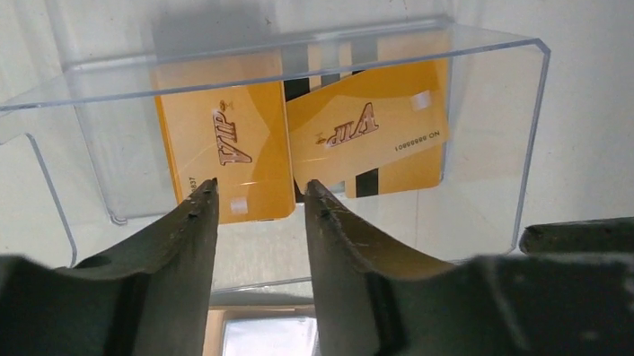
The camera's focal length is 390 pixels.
- the thin orange-yellow card at x=365, y=122 lateral side vs the fingertips: right
- the thin orange-yellow card at x=365, y=122 ahead of fingertips along the gripper's pointing direction (mm): 54
